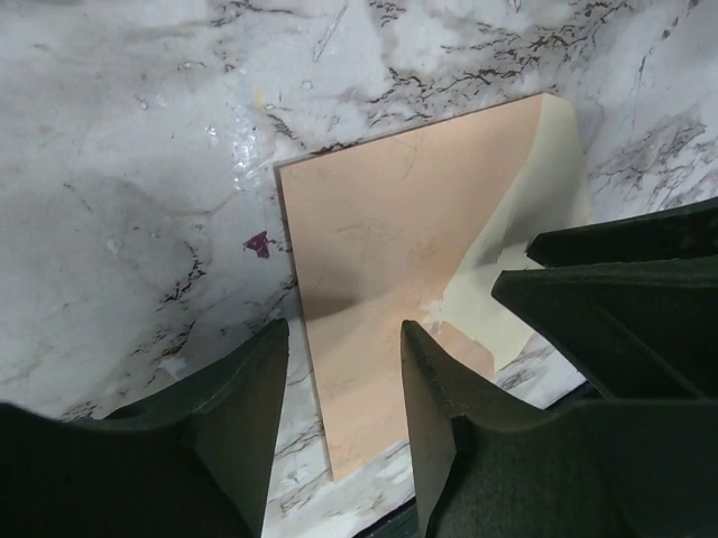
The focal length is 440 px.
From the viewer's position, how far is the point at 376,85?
12.9 centimetres

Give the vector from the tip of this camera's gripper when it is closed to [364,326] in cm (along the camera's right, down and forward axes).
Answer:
(0.7, 0.2, 2.5)

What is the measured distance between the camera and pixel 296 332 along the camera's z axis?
0.516 feet

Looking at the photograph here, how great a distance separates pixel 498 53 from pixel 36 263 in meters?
0.150

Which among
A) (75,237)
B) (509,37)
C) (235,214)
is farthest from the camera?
(509,37)

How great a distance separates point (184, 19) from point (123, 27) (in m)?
0.013

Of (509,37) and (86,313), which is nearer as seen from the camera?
(86,313)

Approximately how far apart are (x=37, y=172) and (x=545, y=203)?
19.4 cm

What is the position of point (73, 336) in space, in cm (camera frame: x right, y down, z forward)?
(-7.5, 1.6, 11.3)

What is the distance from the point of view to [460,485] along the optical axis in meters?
0.061

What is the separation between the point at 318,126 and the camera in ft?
0.408

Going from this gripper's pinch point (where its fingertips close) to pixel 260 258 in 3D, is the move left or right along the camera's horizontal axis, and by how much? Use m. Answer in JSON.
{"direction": "left", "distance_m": 0.024}

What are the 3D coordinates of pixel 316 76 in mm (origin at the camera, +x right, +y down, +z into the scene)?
(-12, -53, 118)

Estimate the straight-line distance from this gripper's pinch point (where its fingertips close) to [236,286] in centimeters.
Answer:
3.8

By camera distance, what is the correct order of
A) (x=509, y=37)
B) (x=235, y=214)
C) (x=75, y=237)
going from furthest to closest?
1. (x=509, y=37)
2. (x=235, y=214)
3. (x=75, y=237)

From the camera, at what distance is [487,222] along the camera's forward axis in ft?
0.614

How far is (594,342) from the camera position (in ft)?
0.533

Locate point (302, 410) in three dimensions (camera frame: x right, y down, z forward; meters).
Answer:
(-0.025, 0.056, 0.180)

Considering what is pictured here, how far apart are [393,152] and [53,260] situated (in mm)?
98

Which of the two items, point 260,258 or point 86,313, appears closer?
point 86,313

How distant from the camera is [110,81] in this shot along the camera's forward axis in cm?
9.3

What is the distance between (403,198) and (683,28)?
6.81 inches

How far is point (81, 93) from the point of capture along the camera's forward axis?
0.091m

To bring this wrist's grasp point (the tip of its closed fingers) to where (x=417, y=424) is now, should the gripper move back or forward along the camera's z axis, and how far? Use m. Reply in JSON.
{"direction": "back", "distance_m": 0.047}

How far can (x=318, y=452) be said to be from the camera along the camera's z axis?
200mm
